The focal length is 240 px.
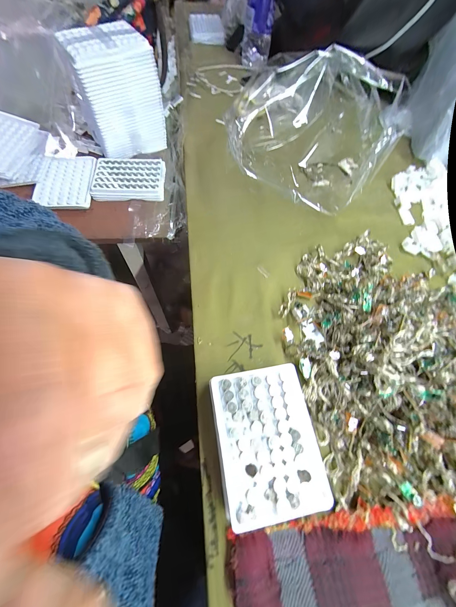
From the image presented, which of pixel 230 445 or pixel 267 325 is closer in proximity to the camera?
pixel 230 445

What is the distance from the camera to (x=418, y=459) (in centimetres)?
26.3

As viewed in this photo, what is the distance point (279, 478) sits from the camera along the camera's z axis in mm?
221

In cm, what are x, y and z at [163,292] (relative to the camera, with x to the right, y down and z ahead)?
(-28.6, -4.8, 105.9)

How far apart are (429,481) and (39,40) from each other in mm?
993

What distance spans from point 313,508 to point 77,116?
2.494 ft

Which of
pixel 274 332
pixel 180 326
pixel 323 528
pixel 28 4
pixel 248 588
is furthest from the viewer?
pixel 180 326

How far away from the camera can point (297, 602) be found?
0.665 ft

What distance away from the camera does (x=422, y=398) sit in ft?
0.792

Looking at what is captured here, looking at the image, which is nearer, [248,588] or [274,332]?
[248,588]

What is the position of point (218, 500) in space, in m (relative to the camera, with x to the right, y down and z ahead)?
(-0.009, 0.198, 0.240)

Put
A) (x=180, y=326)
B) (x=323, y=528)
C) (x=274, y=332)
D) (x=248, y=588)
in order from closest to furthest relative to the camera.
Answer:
(x=248, y=588) < (x=323, y=528) < (x=274, y=332) < (x=180, y=326)

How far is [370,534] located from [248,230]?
0.395 metres

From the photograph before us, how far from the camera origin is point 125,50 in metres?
0.370

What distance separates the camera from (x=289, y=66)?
0.319 meters

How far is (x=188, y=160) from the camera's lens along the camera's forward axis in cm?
43.3

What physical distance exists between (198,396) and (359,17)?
0.696m

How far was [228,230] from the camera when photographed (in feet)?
1.352

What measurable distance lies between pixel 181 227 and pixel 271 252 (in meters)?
0.170

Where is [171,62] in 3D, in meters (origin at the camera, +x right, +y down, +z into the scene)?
(-0.141, -0.602, 0.598)

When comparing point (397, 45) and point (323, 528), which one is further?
point (397, 45)

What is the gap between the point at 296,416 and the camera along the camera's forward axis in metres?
0.245

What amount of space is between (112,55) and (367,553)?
0.690 m
